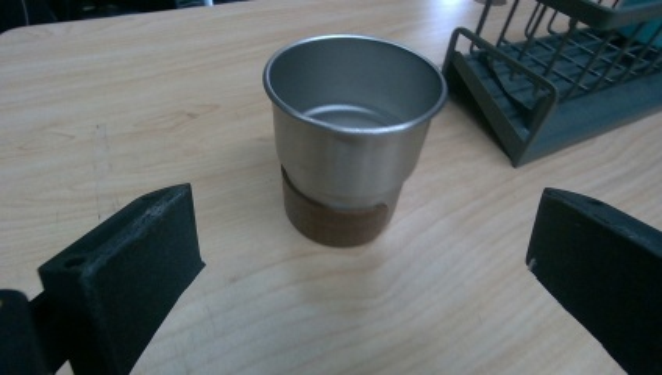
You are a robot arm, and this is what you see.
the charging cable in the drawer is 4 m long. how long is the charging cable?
4 m

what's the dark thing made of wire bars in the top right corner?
it looks like a dish rack, only partly in view.

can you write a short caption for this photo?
a metal cup sits on a wooden table between two dark gripper fingers, with a rack nearby.

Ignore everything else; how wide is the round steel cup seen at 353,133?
6.7 cm.

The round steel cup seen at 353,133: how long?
10.5 cm.

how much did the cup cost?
i can't tell the price of the cup from a photo.

